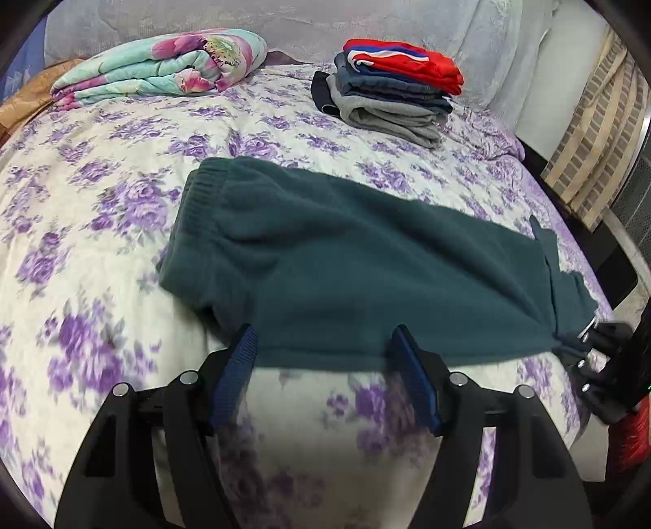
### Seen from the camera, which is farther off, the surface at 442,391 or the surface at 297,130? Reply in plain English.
The surface at 297,130 sits farther back.

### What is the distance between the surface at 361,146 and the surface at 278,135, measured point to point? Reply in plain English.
I get 11.7cm.

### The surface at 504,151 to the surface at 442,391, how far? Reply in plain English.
Roughly 97.4cm.

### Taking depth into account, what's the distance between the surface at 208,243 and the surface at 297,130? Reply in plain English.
approx 24.5cm

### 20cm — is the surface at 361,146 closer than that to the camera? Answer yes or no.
No.

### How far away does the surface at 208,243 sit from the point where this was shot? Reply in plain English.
Roughly 11.1cm.

